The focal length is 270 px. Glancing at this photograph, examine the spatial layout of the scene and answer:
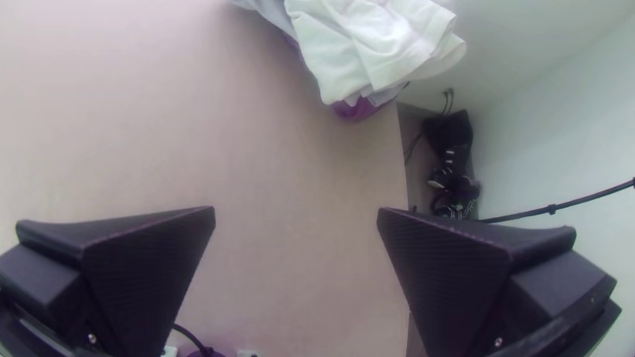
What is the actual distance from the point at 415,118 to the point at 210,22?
149.4 centimetres

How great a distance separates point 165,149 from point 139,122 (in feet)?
0.151

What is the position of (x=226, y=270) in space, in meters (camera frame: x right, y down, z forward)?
(-0.091, 0.097, 0.249)

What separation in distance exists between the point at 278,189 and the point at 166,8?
302 mm

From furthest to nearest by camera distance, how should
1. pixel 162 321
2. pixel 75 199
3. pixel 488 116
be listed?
1. pixel 488 116
2. pixel 75 199
3. pixel 162 321

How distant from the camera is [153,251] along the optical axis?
0.062 m

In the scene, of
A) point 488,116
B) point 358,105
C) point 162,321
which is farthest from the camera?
point 488,116

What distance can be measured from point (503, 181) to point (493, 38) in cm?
90.2

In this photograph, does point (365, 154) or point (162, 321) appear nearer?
point (162, 321)

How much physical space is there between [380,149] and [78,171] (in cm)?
37.6

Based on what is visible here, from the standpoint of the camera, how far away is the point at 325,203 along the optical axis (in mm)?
304

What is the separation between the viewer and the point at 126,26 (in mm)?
246

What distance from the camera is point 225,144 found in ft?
0.900

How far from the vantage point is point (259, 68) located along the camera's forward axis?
0.308 meters

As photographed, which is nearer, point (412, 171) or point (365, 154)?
point (365, 154)

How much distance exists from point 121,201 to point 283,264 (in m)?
0.184

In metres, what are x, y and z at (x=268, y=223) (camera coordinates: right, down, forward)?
(-0.051, 0.048, 0.276)

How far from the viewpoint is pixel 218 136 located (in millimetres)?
274

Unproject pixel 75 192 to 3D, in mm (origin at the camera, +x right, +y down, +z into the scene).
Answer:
(-258, 26, 197)

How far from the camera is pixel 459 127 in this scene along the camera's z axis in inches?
59.78

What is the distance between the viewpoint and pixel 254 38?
31.4 cm

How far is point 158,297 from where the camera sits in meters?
0.063

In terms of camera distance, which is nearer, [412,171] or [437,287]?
[437,287]
